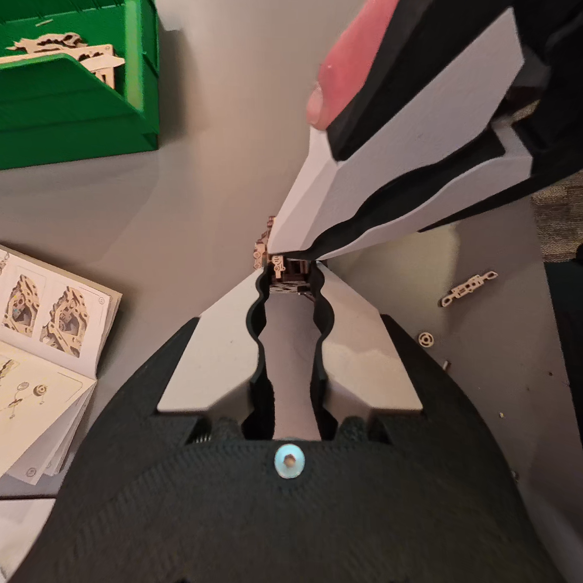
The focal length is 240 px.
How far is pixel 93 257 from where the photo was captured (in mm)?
246

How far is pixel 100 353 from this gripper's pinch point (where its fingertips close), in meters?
0.20

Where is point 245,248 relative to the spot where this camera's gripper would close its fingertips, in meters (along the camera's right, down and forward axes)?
(-0.045, -0.027, 0.088)

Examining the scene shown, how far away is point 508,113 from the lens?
0.08 meters

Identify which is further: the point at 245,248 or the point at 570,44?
the point at 245,248

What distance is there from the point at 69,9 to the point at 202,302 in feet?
1.23

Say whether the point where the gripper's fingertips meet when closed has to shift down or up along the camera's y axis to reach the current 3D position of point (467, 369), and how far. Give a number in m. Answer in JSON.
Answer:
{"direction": "down", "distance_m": 0.084}

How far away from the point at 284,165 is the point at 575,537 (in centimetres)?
40.1

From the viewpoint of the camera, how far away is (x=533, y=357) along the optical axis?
21.2cm

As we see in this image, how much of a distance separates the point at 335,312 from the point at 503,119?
0.275 ft

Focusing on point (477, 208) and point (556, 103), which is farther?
point (477, 208)

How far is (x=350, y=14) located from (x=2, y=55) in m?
0.40

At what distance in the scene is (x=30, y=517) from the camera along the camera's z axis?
216mm

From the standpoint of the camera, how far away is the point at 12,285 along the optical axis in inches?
9.06

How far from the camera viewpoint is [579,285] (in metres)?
0.26

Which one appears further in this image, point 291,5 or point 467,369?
point 291,5

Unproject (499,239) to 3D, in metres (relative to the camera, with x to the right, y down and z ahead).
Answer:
(0.192, -0.048, 0.227)

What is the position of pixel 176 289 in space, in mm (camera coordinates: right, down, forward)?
(-112, -2, 238)

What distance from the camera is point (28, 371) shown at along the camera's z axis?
0.22 m

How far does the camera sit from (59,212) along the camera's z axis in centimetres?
25.4

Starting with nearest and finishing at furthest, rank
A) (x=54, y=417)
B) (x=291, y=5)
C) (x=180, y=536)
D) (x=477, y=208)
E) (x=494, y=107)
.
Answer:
1. (x=180, y=536)
2. (x=494, y=107)
3. (x=477, y=208)
4. (x=54, y=417)
5. (x=291, y=5)

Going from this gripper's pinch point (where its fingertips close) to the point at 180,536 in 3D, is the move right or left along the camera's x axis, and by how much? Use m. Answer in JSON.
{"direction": "left", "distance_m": 0.018}

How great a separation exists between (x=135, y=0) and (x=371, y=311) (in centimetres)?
34.2

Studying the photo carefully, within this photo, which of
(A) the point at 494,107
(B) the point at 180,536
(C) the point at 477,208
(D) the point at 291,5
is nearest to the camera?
(B) the point at 180,536

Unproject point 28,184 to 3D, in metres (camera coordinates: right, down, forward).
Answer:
(-0.280, -0.114, 0.260)

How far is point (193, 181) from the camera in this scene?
25.1 centimetres

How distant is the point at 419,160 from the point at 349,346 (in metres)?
0.06
